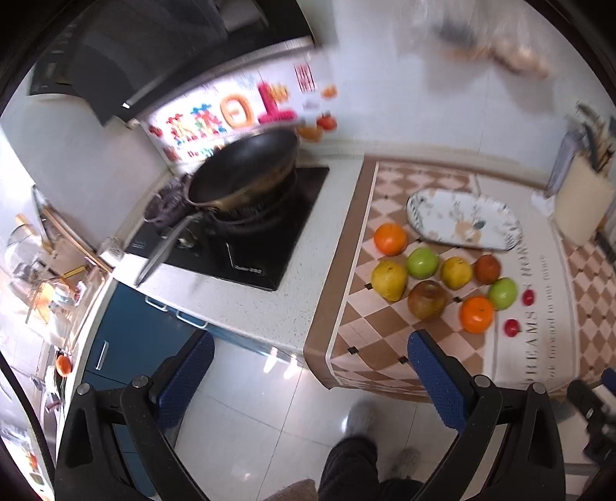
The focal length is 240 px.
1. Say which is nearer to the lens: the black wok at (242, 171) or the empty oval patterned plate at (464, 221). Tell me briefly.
the empty oval patterned plate
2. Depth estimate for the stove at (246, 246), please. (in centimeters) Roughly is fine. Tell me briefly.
Approximately 52 cm.
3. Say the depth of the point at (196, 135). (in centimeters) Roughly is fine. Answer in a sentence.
The depth is 71 cm.
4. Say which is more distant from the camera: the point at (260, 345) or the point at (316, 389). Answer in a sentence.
The point at (316, 389), it's more distant.
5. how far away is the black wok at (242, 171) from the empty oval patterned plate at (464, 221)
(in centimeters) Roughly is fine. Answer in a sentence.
They're about 57 cm apart.
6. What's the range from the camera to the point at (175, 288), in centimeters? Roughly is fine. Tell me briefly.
51 cm or so.
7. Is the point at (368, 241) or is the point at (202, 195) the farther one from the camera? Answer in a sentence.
The point at (202, 195) sits farther back.
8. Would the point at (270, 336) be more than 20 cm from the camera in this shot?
Yes
